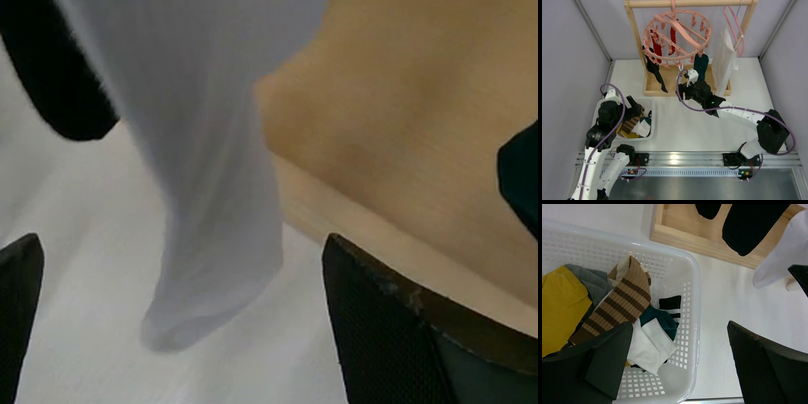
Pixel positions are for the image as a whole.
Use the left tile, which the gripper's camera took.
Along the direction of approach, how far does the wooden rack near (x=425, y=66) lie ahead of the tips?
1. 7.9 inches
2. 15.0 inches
1
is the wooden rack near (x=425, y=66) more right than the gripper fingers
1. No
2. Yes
2
